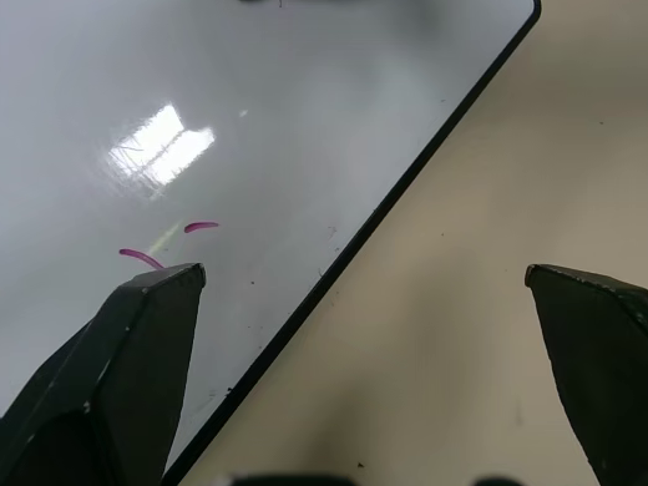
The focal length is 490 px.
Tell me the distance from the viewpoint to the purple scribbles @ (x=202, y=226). 143 mm
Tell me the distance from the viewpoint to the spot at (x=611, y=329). 76 mm
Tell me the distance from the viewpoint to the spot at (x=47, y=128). 130 mm
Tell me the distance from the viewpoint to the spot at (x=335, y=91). 171 mm
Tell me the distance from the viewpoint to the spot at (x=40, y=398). 60 mm
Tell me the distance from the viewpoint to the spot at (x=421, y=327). 150 mm
